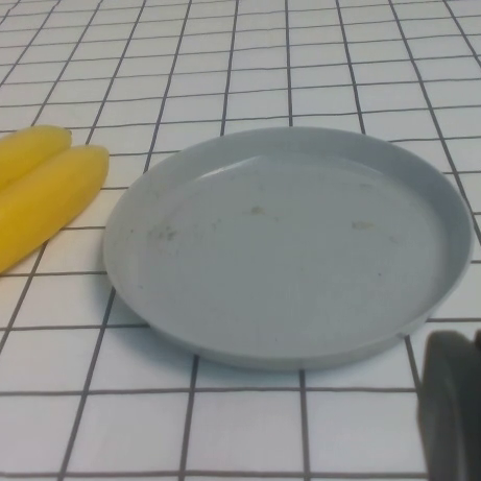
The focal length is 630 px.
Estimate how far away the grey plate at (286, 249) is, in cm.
32.2
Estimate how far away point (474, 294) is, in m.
0.31
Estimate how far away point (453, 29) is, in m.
0.55
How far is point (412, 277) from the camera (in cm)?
32.4
